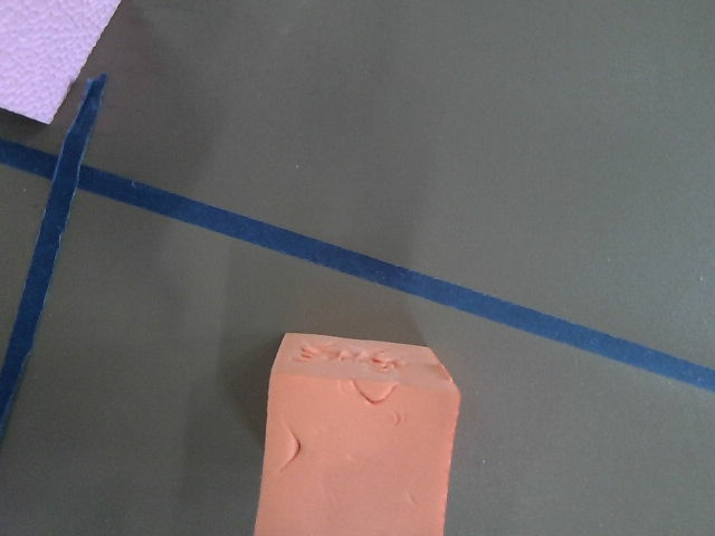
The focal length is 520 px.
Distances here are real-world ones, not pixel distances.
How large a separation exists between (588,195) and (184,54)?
177mm

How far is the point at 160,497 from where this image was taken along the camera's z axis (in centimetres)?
22.5

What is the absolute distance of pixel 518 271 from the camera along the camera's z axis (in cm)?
22.3

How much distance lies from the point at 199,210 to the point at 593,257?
169 millimetres

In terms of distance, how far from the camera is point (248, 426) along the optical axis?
22.3 centimetres

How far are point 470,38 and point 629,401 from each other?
0.566ft

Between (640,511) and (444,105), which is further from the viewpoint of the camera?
(640,511)

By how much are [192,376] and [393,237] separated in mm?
104

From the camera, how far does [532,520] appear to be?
0.771 ft

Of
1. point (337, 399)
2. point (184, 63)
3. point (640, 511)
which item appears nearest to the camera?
point (337, 399)

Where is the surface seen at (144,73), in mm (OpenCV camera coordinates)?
(-85, -79, 207)

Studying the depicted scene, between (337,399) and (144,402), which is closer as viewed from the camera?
(337,399)

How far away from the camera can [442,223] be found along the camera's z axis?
219mm

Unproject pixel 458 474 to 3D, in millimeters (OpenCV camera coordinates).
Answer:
(45, 91, 231)

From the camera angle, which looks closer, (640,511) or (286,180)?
(286,180)

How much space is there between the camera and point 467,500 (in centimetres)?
23.3

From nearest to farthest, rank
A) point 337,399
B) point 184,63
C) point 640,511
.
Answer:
point 337,399
point 184,63
point 640,511

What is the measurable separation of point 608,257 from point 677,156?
5.2cm

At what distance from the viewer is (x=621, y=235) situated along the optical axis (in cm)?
22.4

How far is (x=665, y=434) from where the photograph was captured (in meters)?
0.234

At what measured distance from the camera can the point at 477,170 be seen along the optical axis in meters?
0.218

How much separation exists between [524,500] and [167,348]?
0.172 metres

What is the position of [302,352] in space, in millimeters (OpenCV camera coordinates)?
(-20, 30, 189)
